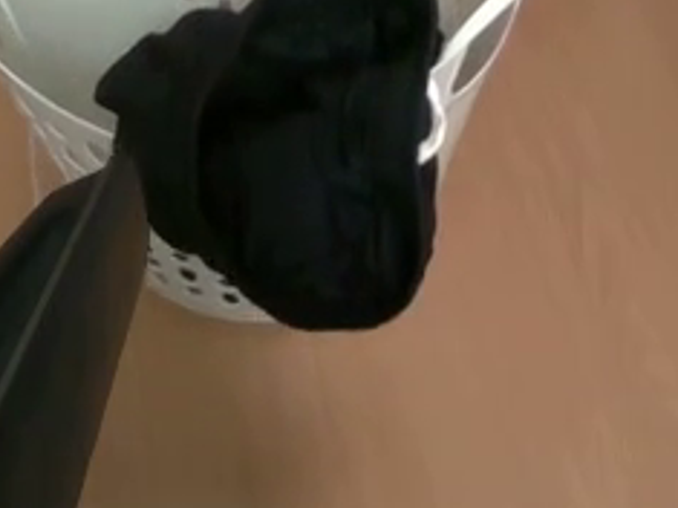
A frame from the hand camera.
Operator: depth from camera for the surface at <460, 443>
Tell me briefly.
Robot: From the viewpoint of this photo, the surface at <460, 443> is 81.2 cm away.
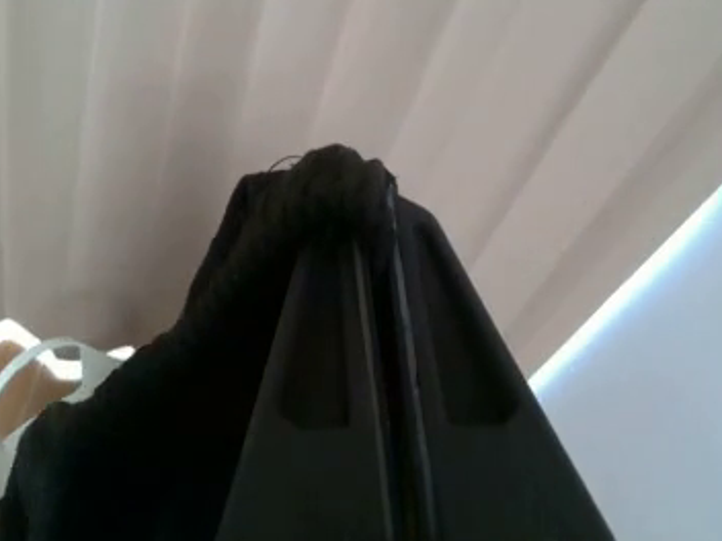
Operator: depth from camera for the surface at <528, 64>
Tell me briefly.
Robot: From the viewpoint of this photo, the surface at <528, 64> is 73.6 cm away.
